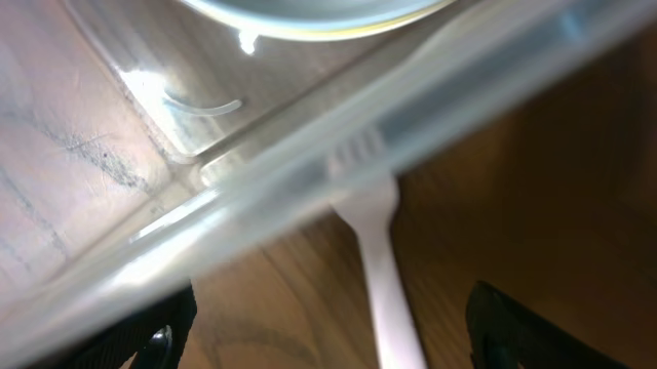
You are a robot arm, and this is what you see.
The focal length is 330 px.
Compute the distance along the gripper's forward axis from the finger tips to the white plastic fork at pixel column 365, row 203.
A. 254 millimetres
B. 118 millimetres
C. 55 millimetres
C. 55 millimetres
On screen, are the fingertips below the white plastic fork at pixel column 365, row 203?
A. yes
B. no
A. yes
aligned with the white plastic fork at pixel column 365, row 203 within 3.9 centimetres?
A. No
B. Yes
B. Yes
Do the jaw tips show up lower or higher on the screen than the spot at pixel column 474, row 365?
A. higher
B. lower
A. higher
